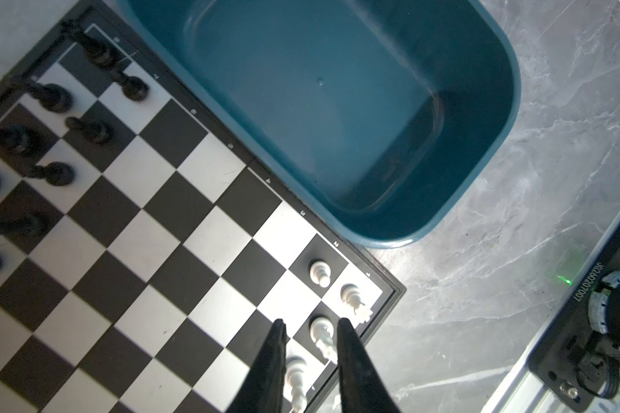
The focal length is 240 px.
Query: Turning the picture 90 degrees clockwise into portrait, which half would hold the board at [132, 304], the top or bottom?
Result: top
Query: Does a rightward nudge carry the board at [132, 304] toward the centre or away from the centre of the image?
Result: toward the centre
